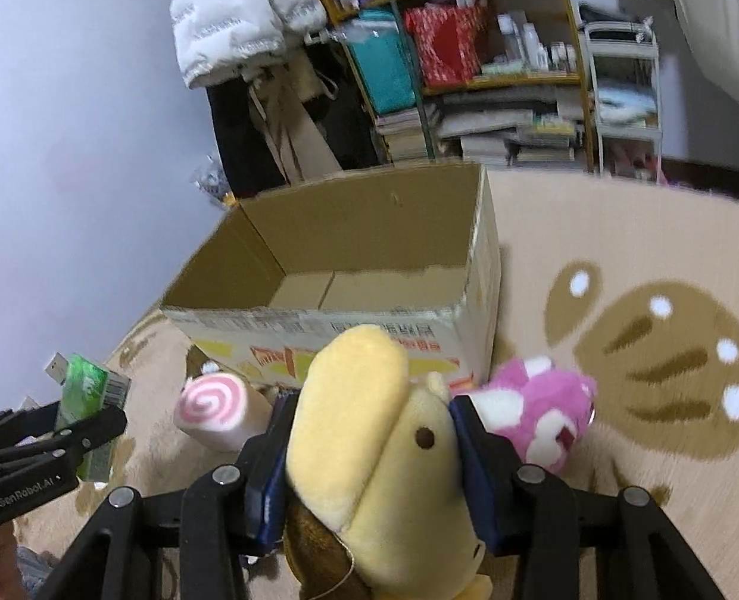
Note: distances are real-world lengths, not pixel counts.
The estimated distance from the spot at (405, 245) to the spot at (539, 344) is 15.0cm.
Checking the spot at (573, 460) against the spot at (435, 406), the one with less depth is the spot at (435, 406).
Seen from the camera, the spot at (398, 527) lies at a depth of 7.8cm.
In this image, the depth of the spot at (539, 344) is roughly 25.7cm.
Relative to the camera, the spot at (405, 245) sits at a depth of 33.6cm.
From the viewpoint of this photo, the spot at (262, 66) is 96.4cm away.
